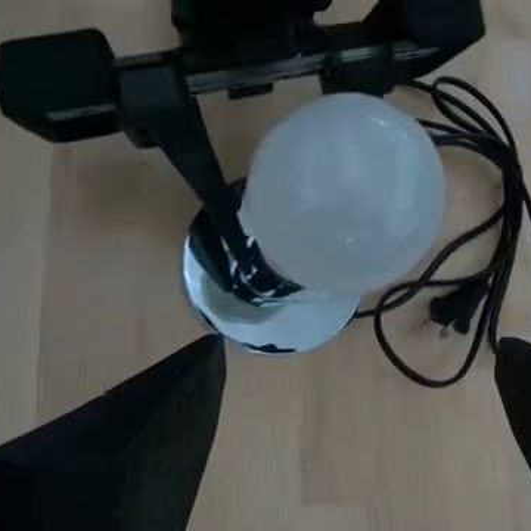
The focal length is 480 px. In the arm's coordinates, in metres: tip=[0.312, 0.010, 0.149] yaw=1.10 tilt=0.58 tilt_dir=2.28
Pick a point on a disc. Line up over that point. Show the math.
Disc: pixel (261, 319)
Where the gripper would land: (266, 350)
Error right in the picture ≈ -0.003 m
Error up in the picture ≈ 0.017 m
Picture right, in the arm's axes = (cos(yaw), sin(yaw)) = (cos(1.10), sin(1.10)) = (0.454, 0.891)
Picture up, in the arm's axes = (-sin(yaw), cos(yaw)) = (-0.891, 0.454)
Move = error right × picture right + error up × picture up = -0.003 × (0.454, 0.891) + 0.017 × (-0.891, 0.454) = (-0.017, 0.005) m
New position = tip + move = (0.312, 0.010) + (-0.017, 0.005) = (0.295, 0.015) m
Length of the move = √((-0.017)² + 0.005²) = 0.018 m
Already lined up (within 0.02 m)? 0.018 < 0.02, so yes
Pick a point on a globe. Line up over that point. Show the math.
Globe: pixel (344, 183)
Where the gripper would land: (266, 350)
Error right in the picture ≈ 0.000 m
Error up in the picture ≈ 0.044 m
Picture right, in the arm's axes = (cos(yaw), sin(yaw)) = (cos(1.10), sin(1.10)) = (0.454, 0.891)
Picture up, in the arm's axes = (-sin(yaw), cos(yaw)) = (-0.891, 0.454)
Move = error right × picture right + error up × picture up = 0.000 × (0.454, 0.891) + 0.044 × (-0.891, 0.454) = (-0.039, 0.020) m
New position = tip + move = (0.312, 0.010) + (-0.039, 0.020) = (0.273, 0.030) m
Length of the move = √((-0.039)² + 0.020²) = 0.044 m
Already lined up (within 0.02 m)? 0.044 ≥ 0.02, so no
